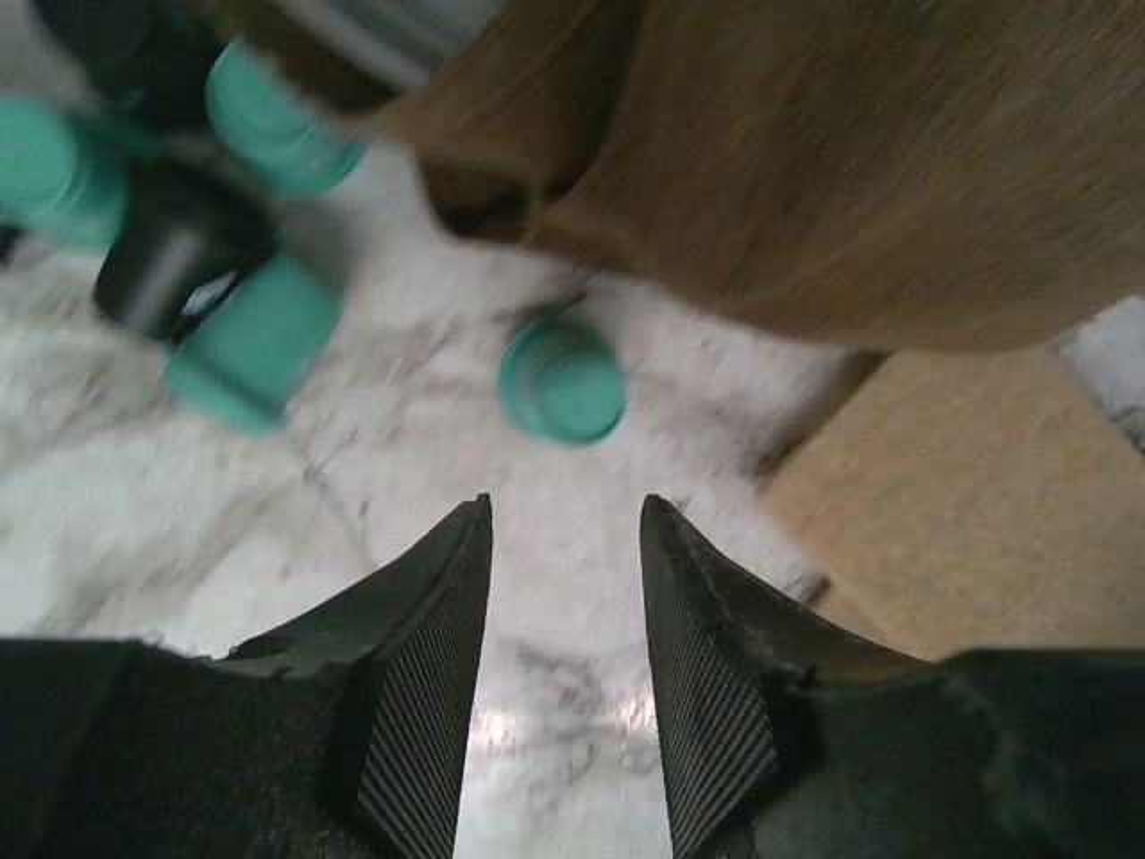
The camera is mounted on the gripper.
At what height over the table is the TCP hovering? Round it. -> 8 cm
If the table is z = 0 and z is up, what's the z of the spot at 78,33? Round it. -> 4 cm
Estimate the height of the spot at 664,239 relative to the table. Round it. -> 9 cm
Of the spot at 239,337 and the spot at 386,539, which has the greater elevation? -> The spot at 239,337
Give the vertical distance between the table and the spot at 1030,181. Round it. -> 10 cm
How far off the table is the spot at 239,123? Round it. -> 4 cm
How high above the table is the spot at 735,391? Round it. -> 0 cm
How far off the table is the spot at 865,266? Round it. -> 7 cm
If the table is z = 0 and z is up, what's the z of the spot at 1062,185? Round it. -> 10 cm
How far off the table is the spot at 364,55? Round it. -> 8 cm
